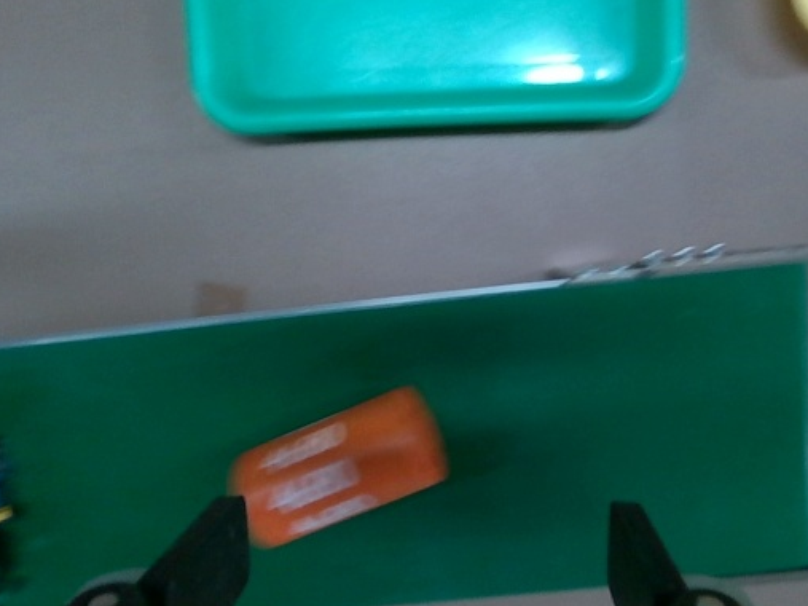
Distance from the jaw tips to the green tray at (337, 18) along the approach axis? 0.192 meters more.
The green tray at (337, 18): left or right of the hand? Hmm, left.
